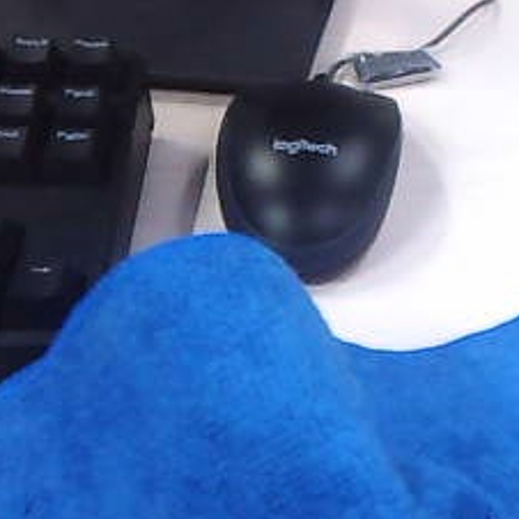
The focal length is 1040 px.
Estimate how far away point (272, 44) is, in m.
0.439
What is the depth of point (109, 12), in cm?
44.8
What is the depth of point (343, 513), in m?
0.181
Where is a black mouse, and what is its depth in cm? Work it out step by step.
Location: (308, 150)
Edges: (216, 155), (390, 199)
Size in pixels = sqrt((390 - 216)^2 + (199 - 155)^2) = 179 px
True size ≈ 5.7 cm
Depth = focal length * true size / size in pixels = 1040 * 5.7 / 179 = 33.1 cm
